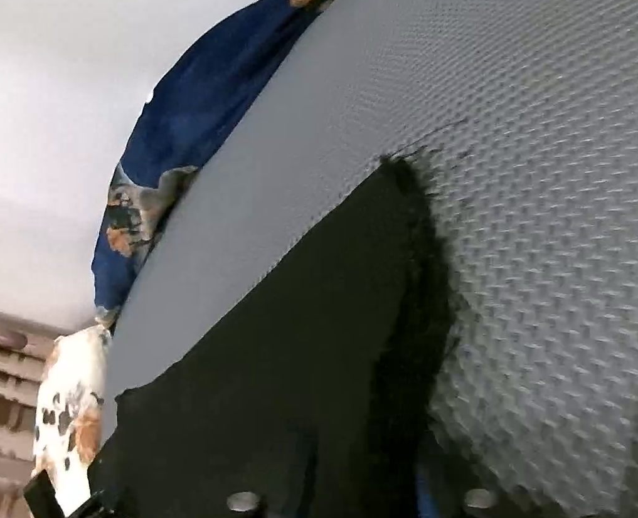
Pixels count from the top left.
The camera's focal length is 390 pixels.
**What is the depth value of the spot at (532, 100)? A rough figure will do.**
11 centimeters

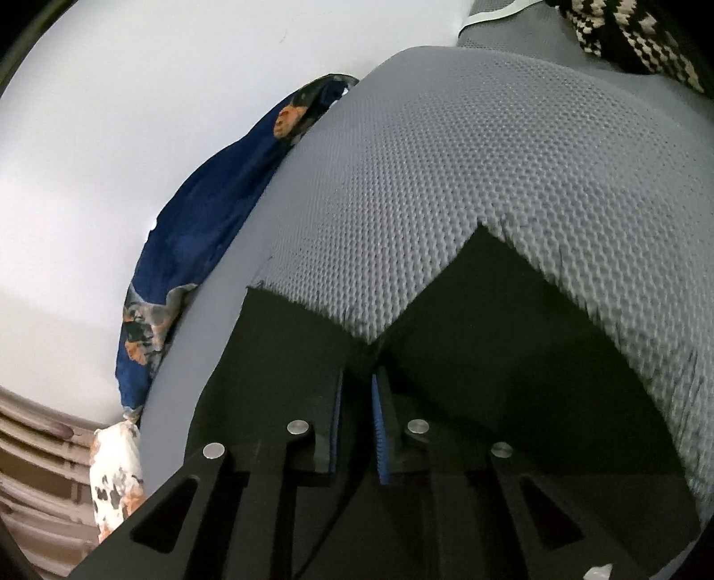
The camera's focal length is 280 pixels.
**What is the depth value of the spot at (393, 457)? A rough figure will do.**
7 centimeters

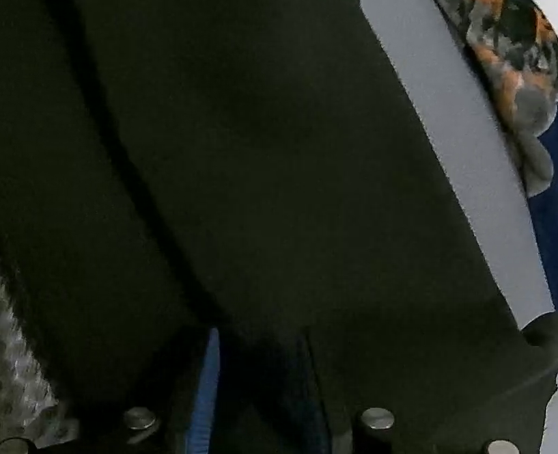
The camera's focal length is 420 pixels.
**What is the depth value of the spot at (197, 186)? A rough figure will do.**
12 centimeters

